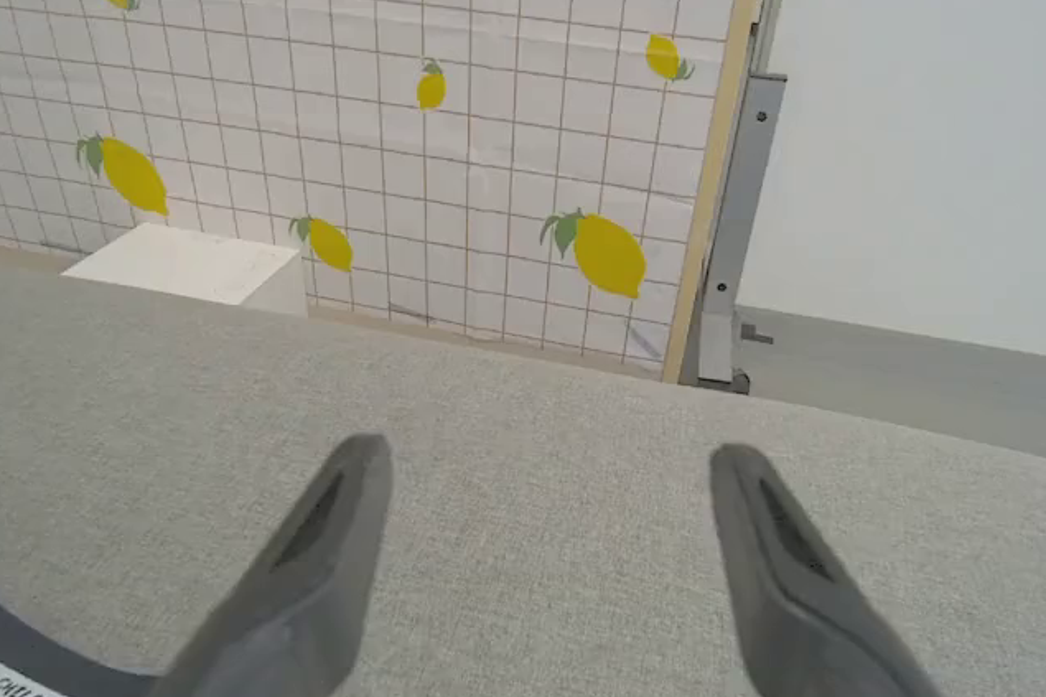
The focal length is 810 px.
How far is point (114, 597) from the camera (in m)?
0.271
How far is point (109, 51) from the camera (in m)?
0.919
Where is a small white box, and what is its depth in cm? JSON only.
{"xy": [170, 261], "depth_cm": 96.7}
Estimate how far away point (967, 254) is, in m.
0.988
